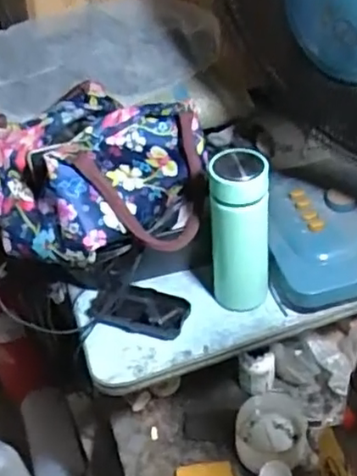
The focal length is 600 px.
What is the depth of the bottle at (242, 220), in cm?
68.6
